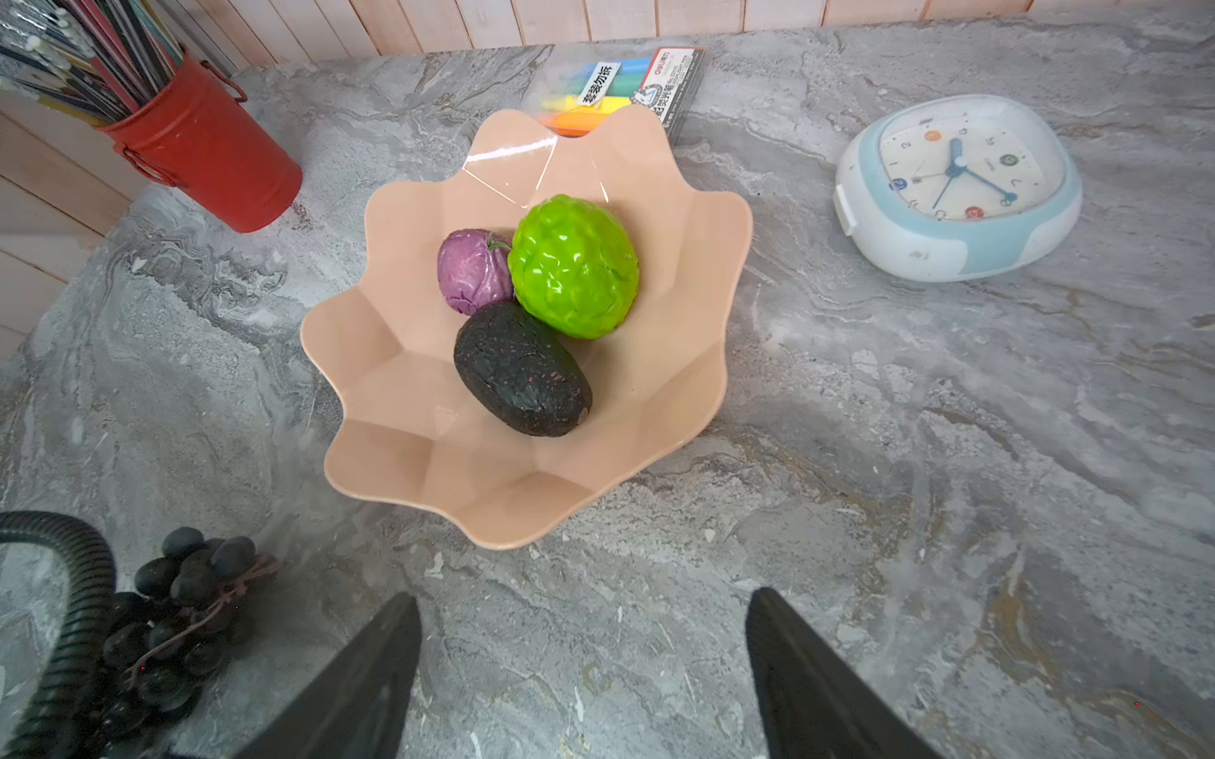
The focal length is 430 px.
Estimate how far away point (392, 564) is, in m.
0.25
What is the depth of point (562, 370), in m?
0.21
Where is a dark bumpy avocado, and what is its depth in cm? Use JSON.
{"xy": [521, 372], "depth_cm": 21.5}
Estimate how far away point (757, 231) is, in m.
0.28
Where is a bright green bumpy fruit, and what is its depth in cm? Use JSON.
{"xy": [571, 262], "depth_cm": 21.6}
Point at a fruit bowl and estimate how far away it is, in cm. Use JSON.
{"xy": [424, 451], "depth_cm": 23.7}
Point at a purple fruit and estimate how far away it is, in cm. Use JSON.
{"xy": [474, 275], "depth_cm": 25.0}
